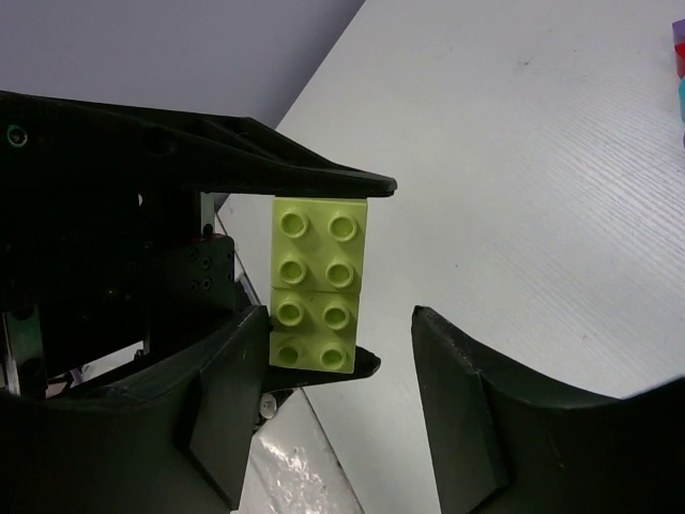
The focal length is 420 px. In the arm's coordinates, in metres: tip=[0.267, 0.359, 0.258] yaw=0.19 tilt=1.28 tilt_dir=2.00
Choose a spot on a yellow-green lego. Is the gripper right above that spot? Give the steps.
Yellow-green lego: pixel (315, 323)
Going straight down, the gripper lands at: (338, 314)
Error right in the image ≈ -0.008 m
Error up in the image ≈ -0.003 m
Image right, in the arm's axes = (cos(yaw), sin(yaw)) = (cos(0.19), sin(0.19)) = (0.982, 0.189)
Image up, in the arm's axes = (-sin(yaw), cos(yaw)) = (-0.189, 0.982)
Move = error right × image right + error up × image up = -0.008 × (0.982, 0.189) + (-0.003) × (-0.189, 0.982) = (-0.007, -0.004) m
Goal = tip + move = (0.267, 0.359) + (-0.007, -0.004) = (0.260, 0.355) m
Distance to move = √((-0.007)² + (-0.004)²) = 0.008 m
Lined up (within 0.02 m)? 0.008 < 0.02, so yes
